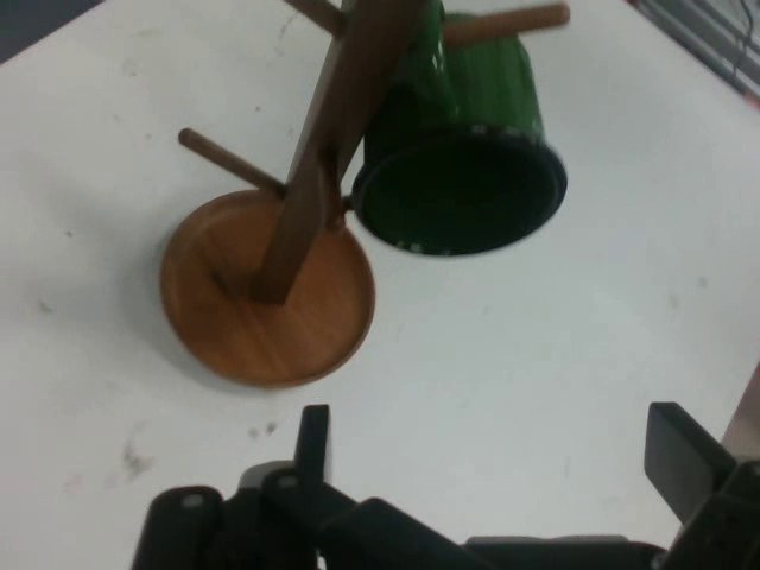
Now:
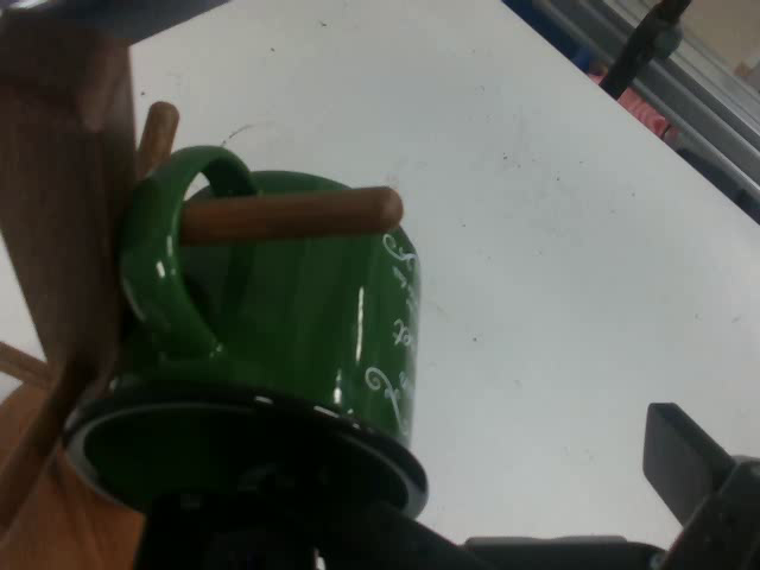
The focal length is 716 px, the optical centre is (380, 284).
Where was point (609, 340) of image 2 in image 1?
[607, 168]
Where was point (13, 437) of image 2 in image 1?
[184, 259]
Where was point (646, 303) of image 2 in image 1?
[632, 138]
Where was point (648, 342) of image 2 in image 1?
[636, 168]
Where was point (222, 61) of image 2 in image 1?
out of view
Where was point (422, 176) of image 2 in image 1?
hidden
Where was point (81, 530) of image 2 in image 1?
[247, 320]
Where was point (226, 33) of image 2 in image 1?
out of view
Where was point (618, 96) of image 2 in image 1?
out of view
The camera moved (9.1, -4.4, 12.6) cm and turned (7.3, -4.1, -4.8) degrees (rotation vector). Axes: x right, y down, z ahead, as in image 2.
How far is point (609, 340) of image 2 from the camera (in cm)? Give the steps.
Match in image 1: (607, 168)
Lens distortion: small
With the camera's turn undone = (607, 168) rotated by (-7.3, 4.1, 4.8) degrees = (667, 280)
Shift in y = 280 - 340 = -60 px
Pixels from centre = 280 - 284 = -4 px
Depth = (focal length * move down - pixels from centre * move ahead) / shift = (716 * (-4.4) - (-4) * 12.6) / (-60) = (-3150.4 - (-50.4)) / (-60) = -3100 / (-60) = 51.7 cm
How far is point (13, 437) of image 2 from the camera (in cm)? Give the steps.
Match in image 1: (184, 259)
Lens distortion: small
With the camera's turn undone = (184, 259) rotated by (-7.3, 4.1, 4.8) degrees = (237, 336)
Shift in x = 237 - 13 = 224 px
Pixels from centre = 237 - 380 = -143 px
Depth = (focal length * move right - pixels from centre * move ahead) / shift = (716 * 9.1 - (-143) * 12.6) / 224 = (6515.6 - (-1801.8)) / 224 = 8317.4 / 224 = 37.1 cm
